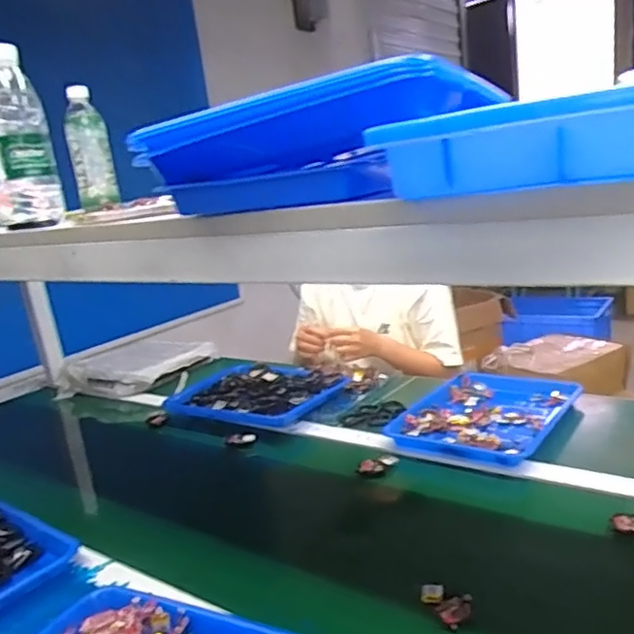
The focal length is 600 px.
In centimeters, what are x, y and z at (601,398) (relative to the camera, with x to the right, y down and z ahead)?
(50.9, 14.7, 103.1)

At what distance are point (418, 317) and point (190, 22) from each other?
5.335ft

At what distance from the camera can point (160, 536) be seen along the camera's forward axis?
166.2cm

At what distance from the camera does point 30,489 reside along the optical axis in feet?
4.355

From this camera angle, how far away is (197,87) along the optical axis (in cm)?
244.3

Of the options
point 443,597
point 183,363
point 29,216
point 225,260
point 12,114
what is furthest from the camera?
point 183,363

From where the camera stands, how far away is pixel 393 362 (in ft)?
4.195

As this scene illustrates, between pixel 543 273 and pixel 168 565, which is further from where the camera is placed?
pixel 168 565

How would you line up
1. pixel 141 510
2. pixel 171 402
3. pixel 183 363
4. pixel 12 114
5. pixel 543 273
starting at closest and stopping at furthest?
1. pixel 543 273
2. pixel 12 114
3. pixel 171 402
4. pixel 183 363
5. pixel 141 510

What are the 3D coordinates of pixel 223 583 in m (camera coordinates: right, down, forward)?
(-0.281, 0.805, 1.792)

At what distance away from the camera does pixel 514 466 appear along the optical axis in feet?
2.668

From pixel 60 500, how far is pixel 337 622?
2.734 ft

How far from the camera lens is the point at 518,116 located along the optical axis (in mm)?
303

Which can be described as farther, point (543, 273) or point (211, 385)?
point (211, 385)

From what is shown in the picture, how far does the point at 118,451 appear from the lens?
5.247ft

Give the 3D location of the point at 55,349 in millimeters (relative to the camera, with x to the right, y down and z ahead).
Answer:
(-643, 82, 1519)

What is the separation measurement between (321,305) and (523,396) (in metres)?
0.579

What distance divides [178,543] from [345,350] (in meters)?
0.841

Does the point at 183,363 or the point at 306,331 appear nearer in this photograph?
the point at 306,331

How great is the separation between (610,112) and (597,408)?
83.7 centimetres

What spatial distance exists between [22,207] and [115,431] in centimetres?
88.6

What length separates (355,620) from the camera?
1.677 metres

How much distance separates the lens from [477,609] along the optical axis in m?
1.528
